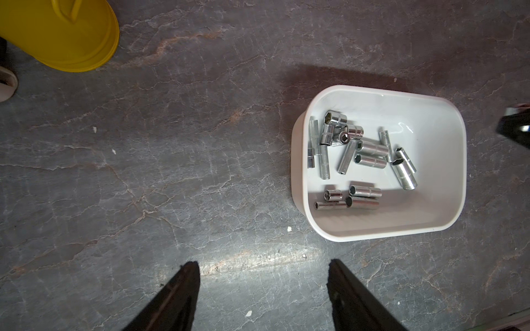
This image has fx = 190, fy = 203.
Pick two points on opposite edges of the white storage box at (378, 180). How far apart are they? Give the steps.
True size ≈ 16.4 cm
Opposite edges: (378, 89), (378, 237)
Size in the image = 237 - 89 = 148 px
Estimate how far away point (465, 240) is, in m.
0.352
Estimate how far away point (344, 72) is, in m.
0.285
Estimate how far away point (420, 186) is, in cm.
31.0
